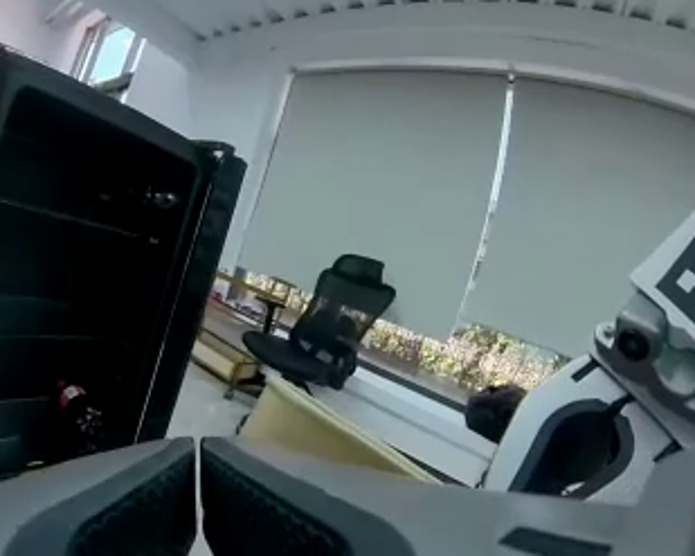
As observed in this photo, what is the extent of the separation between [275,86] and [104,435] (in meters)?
2.782

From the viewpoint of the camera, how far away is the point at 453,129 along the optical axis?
2.186 m

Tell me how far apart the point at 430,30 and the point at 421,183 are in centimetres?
105.6

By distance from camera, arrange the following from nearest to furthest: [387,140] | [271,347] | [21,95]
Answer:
[21,95] < [271,347] < [387,140]

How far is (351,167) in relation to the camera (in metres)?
2.374

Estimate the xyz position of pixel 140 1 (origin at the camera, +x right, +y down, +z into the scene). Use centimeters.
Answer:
(-155.6, -250.9, 209.6)

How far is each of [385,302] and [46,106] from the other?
1886mm

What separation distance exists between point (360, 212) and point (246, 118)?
132.9cm

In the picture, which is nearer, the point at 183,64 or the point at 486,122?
the point at 486,122

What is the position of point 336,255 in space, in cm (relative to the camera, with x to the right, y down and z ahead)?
(-7.2, -15.1, 236.7)

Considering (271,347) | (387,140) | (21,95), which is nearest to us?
(21,95)

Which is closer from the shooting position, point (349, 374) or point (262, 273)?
point (349, 374)

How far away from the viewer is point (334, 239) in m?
2.382

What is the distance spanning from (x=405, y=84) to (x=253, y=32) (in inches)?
59.82

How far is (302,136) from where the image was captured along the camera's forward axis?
8.263ft

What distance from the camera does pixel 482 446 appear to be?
6.480 feet

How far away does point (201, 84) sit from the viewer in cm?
283.8

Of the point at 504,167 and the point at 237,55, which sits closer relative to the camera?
the point at 504,167

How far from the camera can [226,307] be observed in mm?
2703

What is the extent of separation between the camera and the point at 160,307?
0.501 meters

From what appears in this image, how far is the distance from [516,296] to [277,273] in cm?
155.3

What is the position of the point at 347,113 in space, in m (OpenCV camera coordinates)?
(0.057, -1.180, 2.419)

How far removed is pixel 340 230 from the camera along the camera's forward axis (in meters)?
2.374
